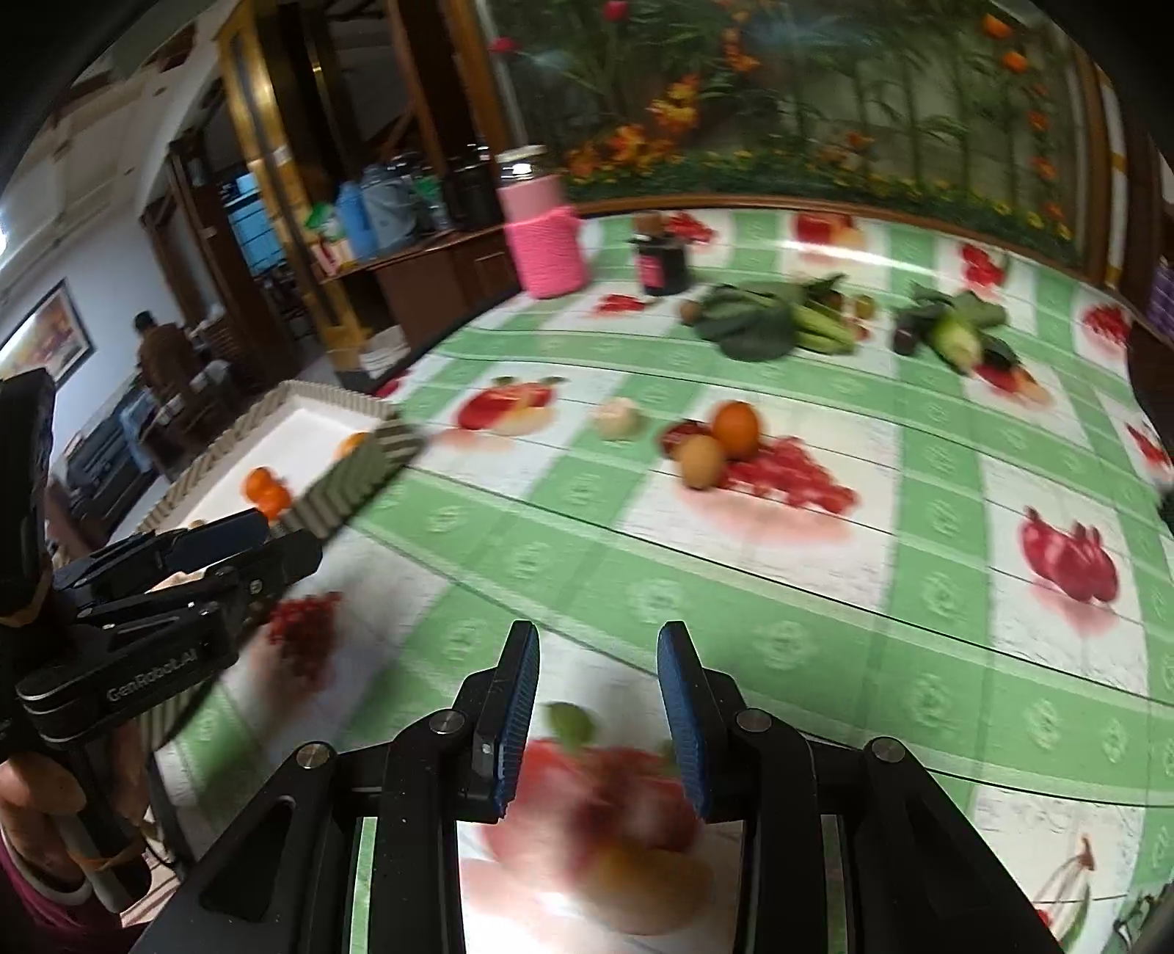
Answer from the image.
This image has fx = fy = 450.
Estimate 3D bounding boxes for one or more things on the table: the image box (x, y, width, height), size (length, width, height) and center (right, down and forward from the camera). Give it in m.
1. brown round fruit: [676, 434, 50, 56], [0.023, 0.018, 0.023], [0.058, -0.005, 0.224] m

